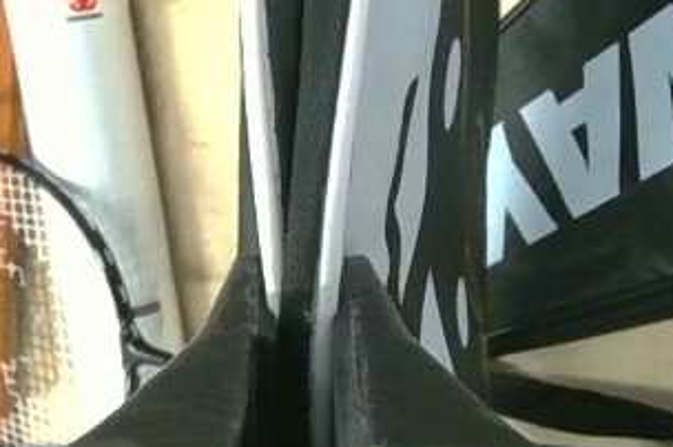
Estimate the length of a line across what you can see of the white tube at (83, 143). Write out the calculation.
Physical size ≈ 6.4 cm
Edge pixels: (31, 153), (149, 132)
Apparent size = √((149 − 31)² + (153 − 132)²) = 120 px
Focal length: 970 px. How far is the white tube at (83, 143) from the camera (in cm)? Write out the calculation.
Depth = focal length × physical size / apparent size = 970 × 6.4 / 120 = 51.7 cm
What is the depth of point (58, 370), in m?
0.544
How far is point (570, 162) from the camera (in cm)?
36.6
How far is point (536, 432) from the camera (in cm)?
41.4
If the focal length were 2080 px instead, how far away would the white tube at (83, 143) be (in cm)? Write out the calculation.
Depth = focal length × physical size / apparent size = 2080 × 6.4 / 120 = 110.9 cm
